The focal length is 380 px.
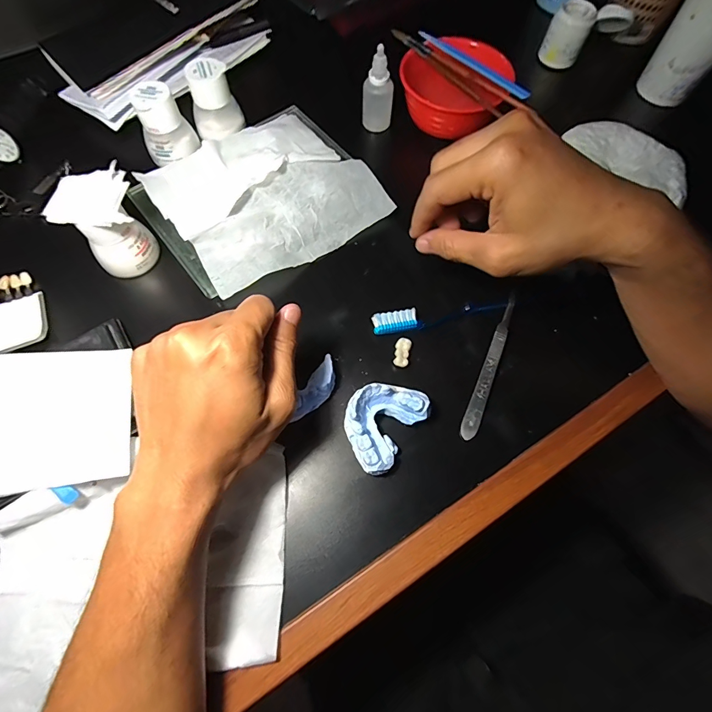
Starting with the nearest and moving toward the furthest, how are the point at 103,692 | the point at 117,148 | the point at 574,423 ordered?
the point at 103,692
the point at 574,423
the point at 117,148

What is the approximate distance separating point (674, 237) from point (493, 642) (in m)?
0.405

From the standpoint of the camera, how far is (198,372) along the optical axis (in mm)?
201

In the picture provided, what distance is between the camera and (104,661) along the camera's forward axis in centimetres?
17.8

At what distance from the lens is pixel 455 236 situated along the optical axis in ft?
0.855

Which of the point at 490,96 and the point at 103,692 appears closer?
the point at 103,692

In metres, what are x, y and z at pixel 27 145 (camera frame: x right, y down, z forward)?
(-0.336, -0.215, 0.392)

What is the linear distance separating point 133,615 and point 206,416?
0.321 ft

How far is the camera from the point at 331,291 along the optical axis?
0.344 meters

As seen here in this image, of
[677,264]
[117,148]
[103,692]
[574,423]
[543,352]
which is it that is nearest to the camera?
[103,692]

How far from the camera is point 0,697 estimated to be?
22.7 cm

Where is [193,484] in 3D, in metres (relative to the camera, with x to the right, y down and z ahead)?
(-0.087, 0.069, 0.204)

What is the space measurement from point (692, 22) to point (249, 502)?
1.973 feet

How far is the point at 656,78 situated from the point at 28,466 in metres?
0.691

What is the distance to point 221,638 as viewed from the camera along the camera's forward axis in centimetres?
24.0

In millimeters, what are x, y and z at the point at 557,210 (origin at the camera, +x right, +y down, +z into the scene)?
(113, -81, 214)

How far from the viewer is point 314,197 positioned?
1.169 ft

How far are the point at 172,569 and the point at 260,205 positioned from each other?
11.66 inches

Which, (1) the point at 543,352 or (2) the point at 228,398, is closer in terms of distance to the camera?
(2) the point at 228,398

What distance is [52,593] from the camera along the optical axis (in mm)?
244

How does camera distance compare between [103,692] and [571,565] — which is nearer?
[103,692]

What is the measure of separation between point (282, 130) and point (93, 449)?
1.102ft

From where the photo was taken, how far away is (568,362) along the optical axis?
0.330 m
